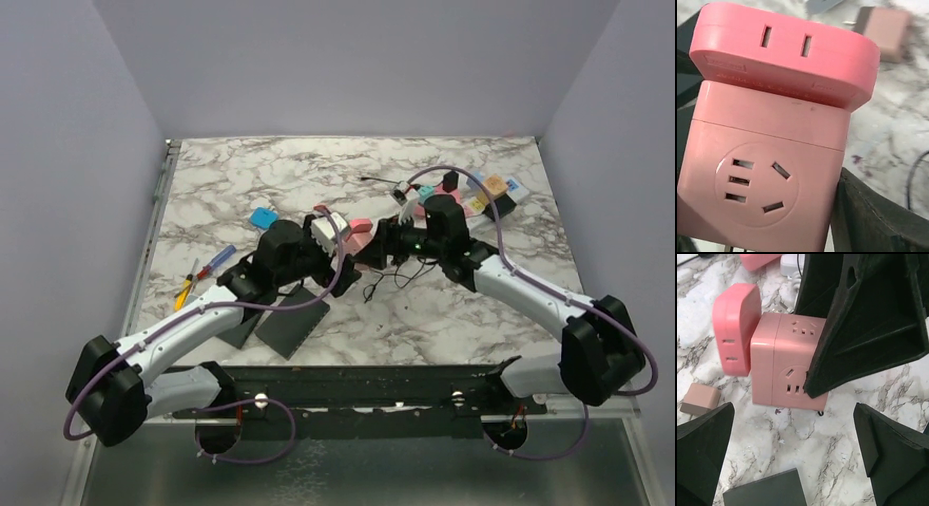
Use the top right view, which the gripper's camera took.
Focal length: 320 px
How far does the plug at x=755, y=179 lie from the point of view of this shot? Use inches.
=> Estimated at 4.6in.
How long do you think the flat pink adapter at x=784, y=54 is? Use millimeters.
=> About 60mm, I think.
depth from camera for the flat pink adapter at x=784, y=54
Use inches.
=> Somewhere near 3.8in.
